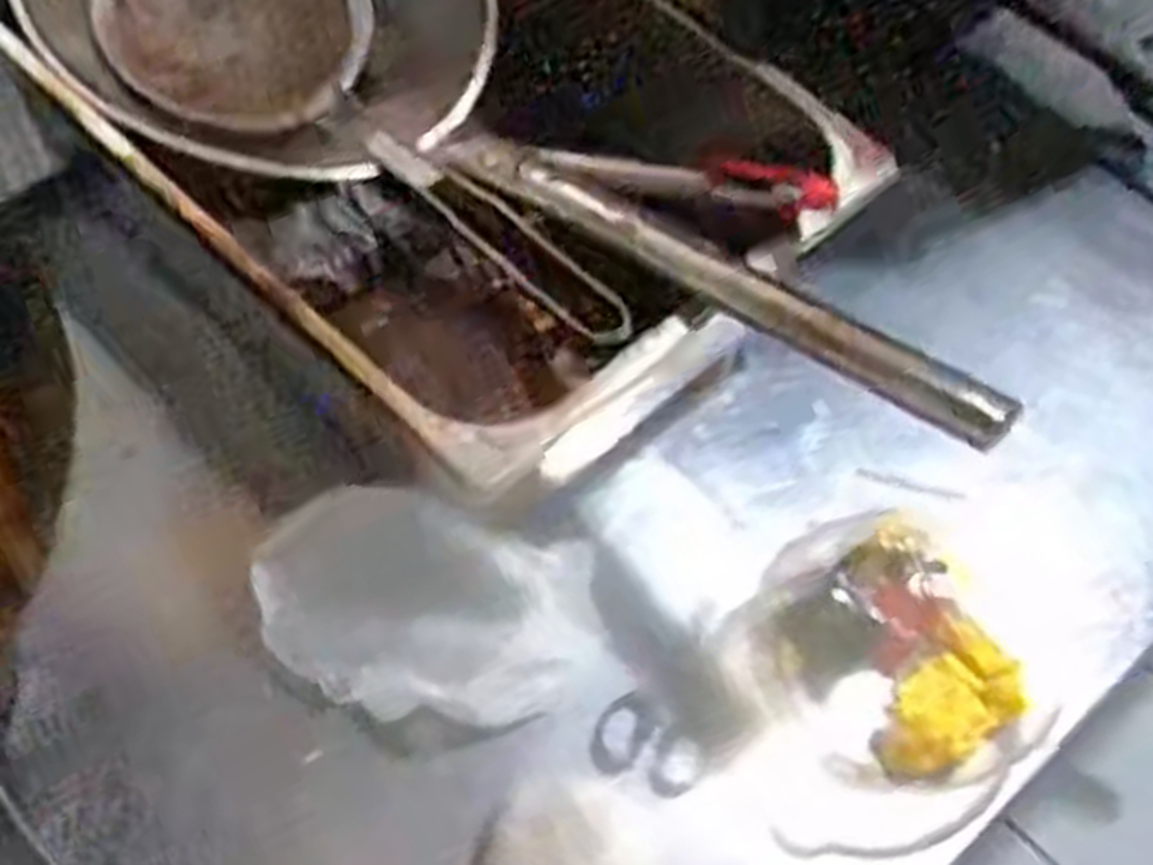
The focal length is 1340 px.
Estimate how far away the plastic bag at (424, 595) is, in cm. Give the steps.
Edge pixels: (256, 549), (575, 686)
Real size ≈ 19.4 cm
Size in pixels = √((575 − 256)² + (686 − 549)²) = 347 px
Depth = focal length × real size ÷ size in pixels = 1340 × 19.4 ÷ 347 = 74.9 cm
